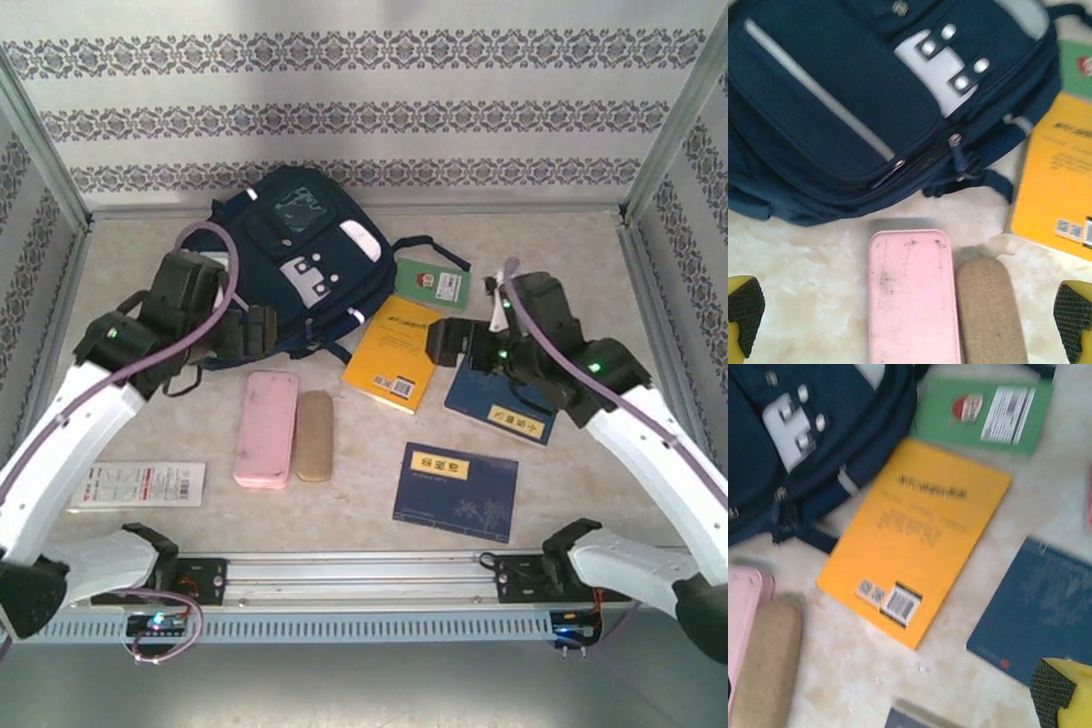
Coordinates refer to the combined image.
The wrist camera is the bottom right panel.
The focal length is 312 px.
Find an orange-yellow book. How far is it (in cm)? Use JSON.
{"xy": [918, 534], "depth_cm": 34.2}
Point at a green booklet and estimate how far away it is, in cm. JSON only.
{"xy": [982, 415], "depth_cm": 35.1}
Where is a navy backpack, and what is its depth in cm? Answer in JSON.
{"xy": [776, 451], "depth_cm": 41.9}
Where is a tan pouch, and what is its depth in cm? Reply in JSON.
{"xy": [768, 668], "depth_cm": 34.4}
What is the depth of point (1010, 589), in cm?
29.8
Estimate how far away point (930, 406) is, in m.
0.378
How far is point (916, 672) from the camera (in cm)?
32.0
